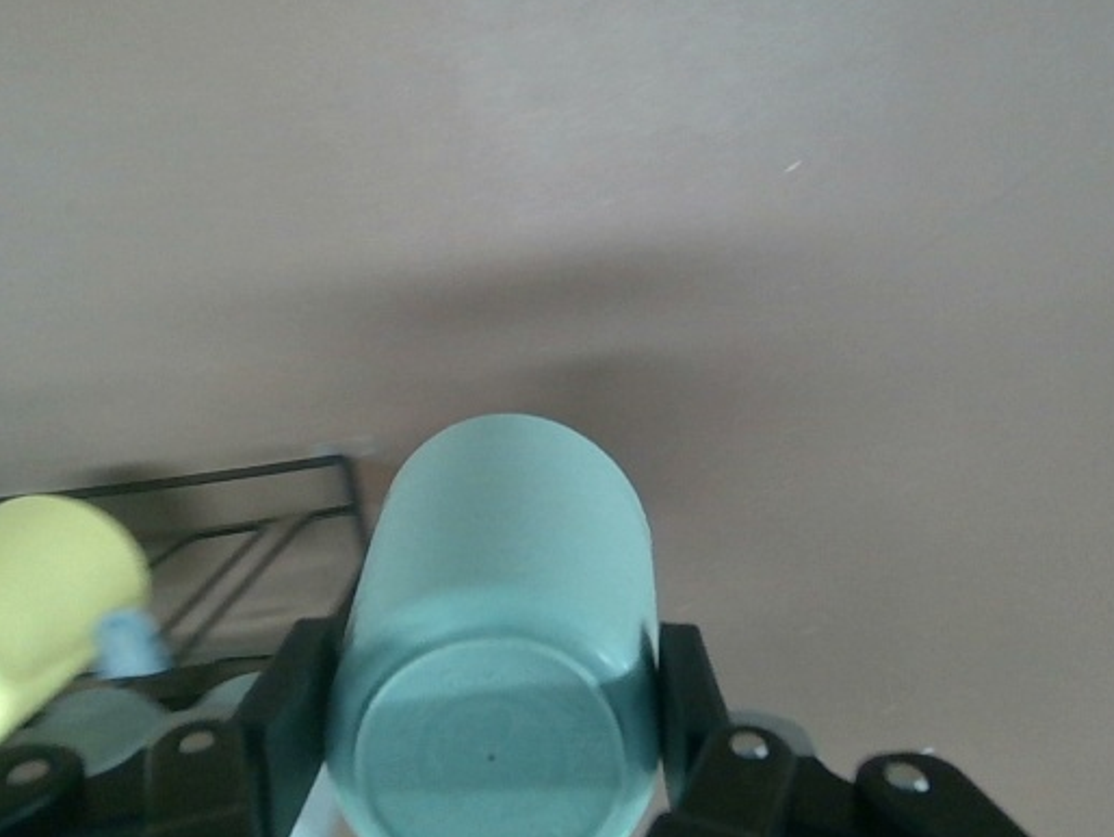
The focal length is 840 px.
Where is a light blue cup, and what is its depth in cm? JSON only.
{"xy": [493, 725], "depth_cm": 13.2}
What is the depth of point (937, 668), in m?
0.44
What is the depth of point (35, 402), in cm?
42.3
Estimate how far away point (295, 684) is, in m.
0.13
